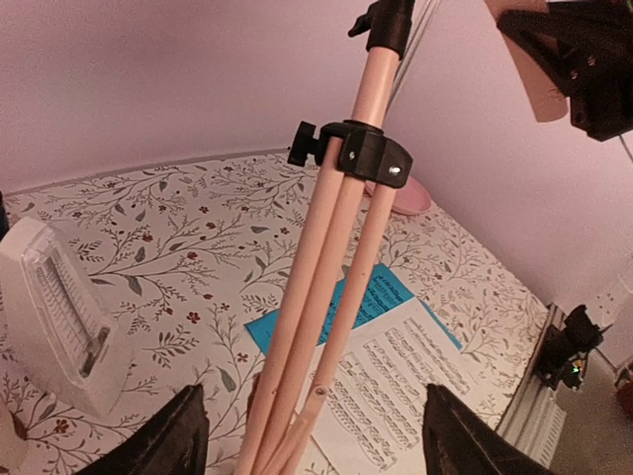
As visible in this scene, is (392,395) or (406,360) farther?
(406,360)

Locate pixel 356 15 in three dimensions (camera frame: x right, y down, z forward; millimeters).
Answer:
(99, -506, 668)

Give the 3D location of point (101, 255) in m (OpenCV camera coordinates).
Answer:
(-0.293, 0.031, 0.403)

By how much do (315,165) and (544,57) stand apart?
64.7 centimetres

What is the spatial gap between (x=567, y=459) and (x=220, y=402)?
1.888ft

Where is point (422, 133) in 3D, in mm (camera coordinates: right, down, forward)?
(313, -288, 906)

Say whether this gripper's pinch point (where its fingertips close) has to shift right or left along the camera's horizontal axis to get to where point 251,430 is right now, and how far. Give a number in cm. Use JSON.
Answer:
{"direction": "left", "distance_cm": 4.0}

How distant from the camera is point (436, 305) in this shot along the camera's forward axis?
565 mm

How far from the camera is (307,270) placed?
0.18 meters

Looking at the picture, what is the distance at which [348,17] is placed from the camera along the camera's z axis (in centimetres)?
66.2

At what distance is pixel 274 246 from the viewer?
21.24 inches

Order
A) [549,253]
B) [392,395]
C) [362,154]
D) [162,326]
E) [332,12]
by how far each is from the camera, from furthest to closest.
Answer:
[549,253] → [332,12] → [392,395] → [162,326] → [362,154]

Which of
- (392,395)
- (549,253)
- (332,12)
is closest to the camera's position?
(392,395)

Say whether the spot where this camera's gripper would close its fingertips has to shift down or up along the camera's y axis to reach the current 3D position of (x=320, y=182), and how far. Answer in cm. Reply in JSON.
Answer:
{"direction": "up", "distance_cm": 7.9}

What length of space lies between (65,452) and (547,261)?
0.99 meters

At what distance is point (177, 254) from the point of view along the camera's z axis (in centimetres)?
45.7

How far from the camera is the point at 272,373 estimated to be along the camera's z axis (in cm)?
19.3

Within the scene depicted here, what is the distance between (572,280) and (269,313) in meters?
0.76

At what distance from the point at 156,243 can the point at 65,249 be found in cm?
26.2

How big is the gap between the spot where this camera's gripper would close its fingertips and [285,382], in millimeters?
108

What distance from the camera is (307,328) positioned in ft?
0.63

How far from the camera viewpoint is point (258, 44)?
581 mm

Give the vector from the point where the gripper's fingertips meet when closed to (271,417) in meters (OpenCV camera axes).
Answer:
(-0.027, 0.063, 0.095)

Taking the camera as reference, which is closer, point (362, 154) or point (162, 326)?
point (362, 154)

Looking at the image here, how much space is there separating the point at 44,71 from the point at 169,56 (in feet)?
0.71

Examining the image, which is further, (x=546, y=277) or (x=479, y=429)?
(x=546, y=277)

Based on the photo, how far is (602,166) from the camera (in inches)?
22.53
